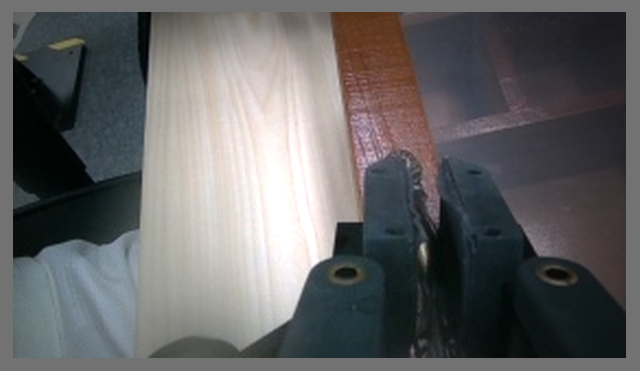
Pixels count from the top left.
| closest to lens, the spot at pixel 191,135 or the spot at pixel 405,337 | the spot at pixel 405,337 |
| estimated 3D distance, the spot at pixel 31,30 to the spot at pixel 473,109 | 1675 mm |
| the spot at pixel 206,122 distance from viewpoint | 276 mm |
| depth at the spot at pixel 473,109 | 171 mm |
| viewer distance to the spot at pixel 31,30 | 1512 mm |
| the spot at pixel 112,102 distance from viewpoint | 1275 mm |
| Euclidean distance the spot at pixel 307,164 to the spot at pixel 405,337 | 168 mm |
